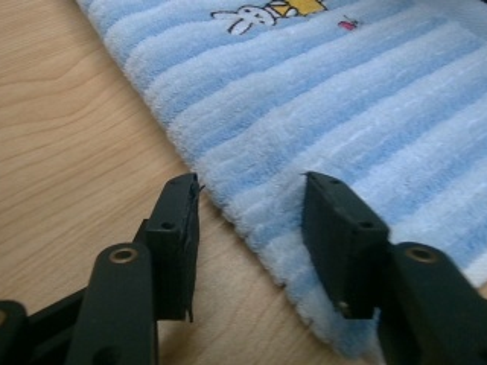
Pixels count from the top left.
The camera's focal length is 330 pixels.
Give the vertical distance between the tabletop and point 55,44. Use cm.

0.0 cm

